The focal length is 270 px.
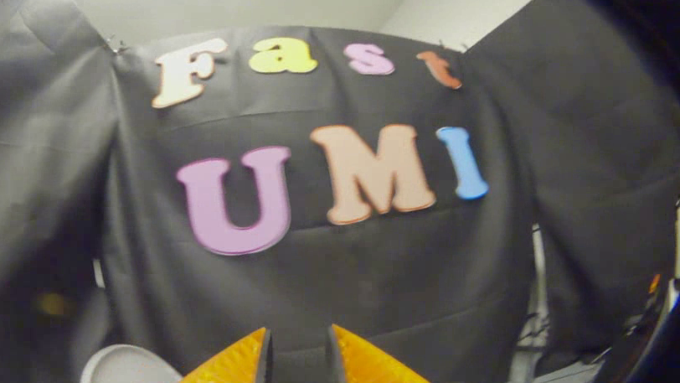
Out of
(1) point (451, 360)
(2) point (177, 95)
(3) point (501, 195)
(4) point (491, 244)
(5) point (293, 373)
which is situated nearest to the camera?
(5) point (293, 373)

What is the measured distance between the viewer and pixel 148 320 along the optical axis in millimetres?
506

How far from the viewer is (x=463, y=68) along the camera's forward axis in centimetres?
136.4

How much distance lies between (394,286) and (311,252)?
0.27 meters

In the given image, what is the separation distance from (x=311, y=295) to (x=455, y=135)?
2.860ft

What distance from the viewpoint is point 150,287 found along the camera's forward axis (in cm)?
55.2

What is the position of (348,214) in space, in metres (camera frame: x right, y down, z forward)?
(0.025, 0.073, 0.758)

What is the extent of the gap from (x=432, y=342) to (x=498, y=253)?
0.43m

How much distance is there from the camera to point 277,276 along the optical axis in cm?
66.8

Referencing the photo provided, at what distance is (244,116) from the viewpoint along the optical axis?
31.28 inches

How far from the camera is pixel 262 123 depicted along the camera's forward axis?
798 mm

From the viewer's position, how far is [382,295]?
0.72 metres

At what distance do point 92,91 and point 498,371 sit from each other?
6.061 ft

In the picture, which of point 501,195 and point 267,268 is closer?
point 267,268

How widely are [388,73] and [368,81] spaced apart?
0.14m

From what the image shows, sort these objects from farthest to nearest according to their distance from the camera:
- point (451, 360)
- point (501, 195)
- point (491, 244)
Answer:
point (501, 195) > point (491, 244) > point (451, 360)

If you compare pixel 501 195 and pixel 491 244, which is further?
pixel 501 195

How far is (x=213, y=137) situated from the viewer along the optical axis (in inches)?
29.53

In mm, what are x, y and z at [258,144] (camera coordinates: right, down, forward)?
(-234, -163, 772)

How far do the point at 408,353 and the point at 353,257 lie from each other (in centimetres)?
38.2

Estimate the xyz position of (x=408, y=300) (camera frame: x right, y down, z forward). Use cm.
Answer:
(21.2, 35.6, 73.2)

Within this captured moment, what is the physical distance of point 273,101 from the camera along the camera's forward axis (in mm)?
841

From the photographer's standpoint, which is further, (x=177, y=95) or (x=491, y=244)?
(x=491, y=244)
